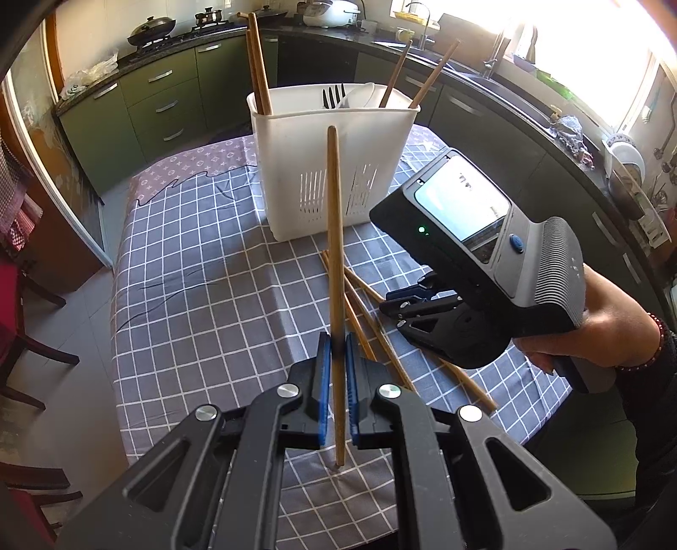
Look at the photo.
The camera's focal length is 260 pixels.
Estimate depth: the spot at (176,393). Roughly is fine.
About 0.20 metres

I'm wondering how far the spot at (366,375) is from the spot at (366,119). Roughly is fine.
About 0.19 metres

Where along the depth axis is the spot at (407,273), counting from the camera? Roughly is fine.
About 0.29 metres

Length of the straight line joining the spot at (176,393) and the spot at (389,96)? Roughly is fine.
About 0.36 metres

